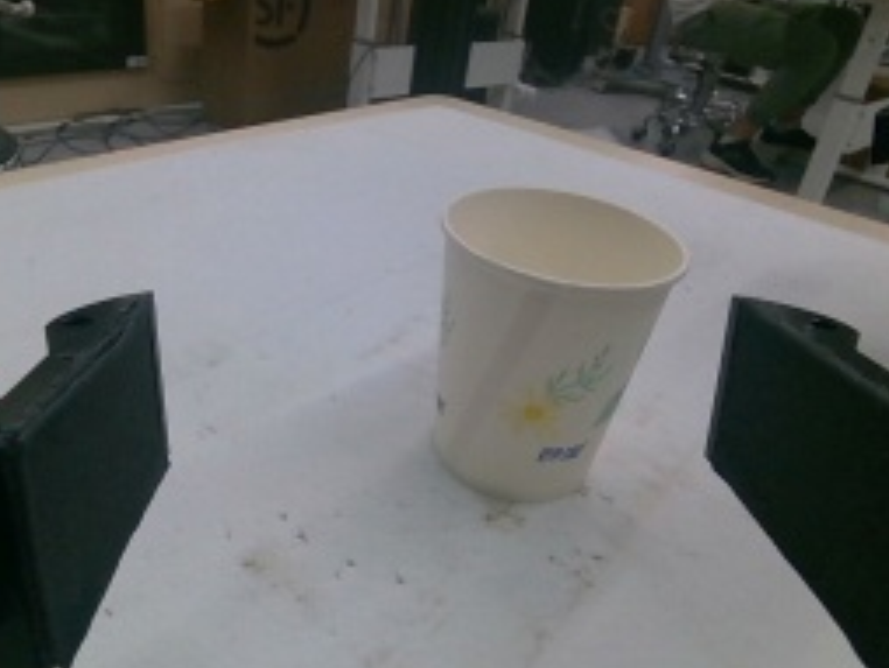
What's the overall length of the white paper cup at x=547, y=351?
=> about 9.7 cm
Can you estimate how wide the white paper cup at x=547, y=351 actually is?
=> about 5.6 cm
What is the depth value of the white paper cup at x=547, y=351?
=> about 20.4 cm
